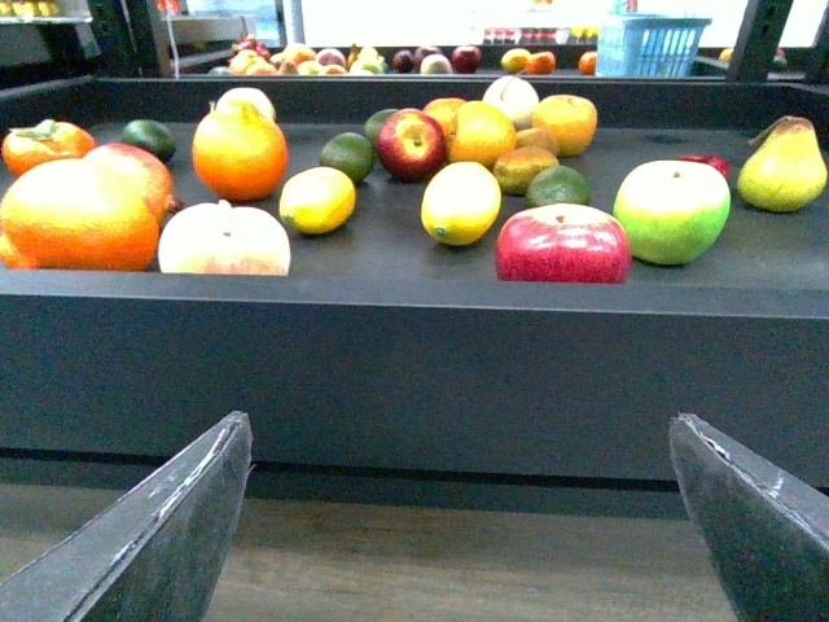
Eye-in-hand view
Input: The red apple located at <565, 242> — how far ahead of the fingertips along the approach axis? In centimetres, please.
Output: 20.0 centimeters
Input: Give me the range from the camera to the lemon located at <317, 200>. In centimetres, please.
Output: 44.9 centimeters
Input: How far ahead of your fingertips is the yellow-green apple located at <671, 206>, counting only the way the gripper faces? In centimetres, please.
Output: 28.5 centimeters
Input: Is the target, the lemon located at <317, 200>, left or right of where the fingers are?
Output: Left
